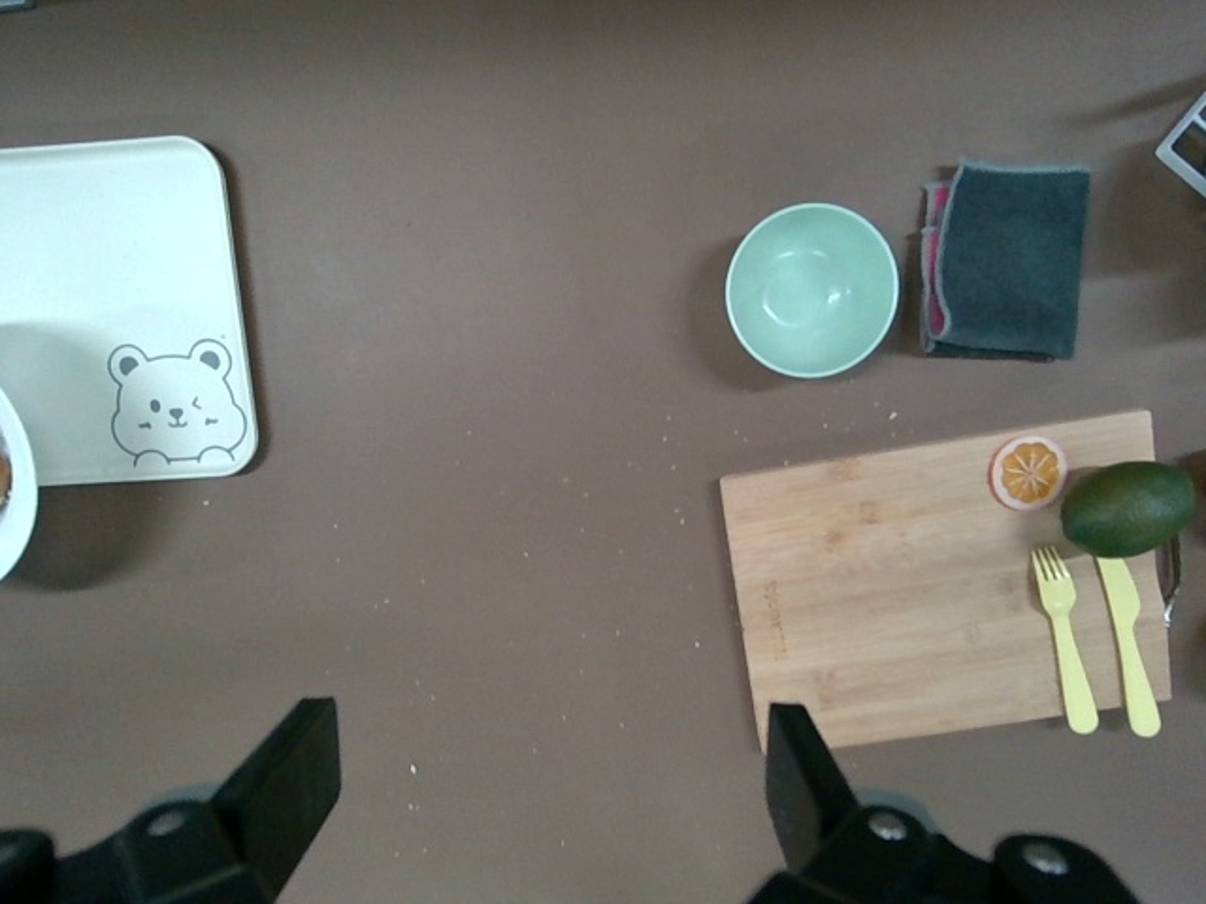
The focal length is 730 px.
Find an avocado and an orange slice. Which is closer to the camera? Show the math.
Avocado: at (1127, 507), depth ≈ 50.0 cm
Orange slice: at (1027, 471), depth ≈ 55.3 cm
Depths: 50.0 < 55.3
Answer: avocado
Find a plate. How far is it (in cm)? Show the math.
Position in the image: (123, 343)
Edge pixels: (107, 141), (134, 479)
Apparent span = sqrt((134 - 107)^2 + (479 - 141)^2) = 339 px
True span ≈ 27.1 cm
Depth = focal length * true span / apparent span = 730 * 27.1 / 339 = 58.4 cm
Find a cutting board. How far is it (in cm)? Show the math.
Position in the image: (894, 620)
Edge pixels: (934, 445), (974, 726)
Apparent span = sqrt((974 - 934)^2 + (726 - 445)^2) = 284 px
True span ≈ 23.5 cm
Depth = focal length * true span / apparent span = 730 * 23.5 / 284 = 60.4 cm
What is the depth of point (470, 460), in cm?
59.5
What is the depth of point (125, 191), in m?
0.57
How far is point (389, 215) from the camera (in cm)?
57.0
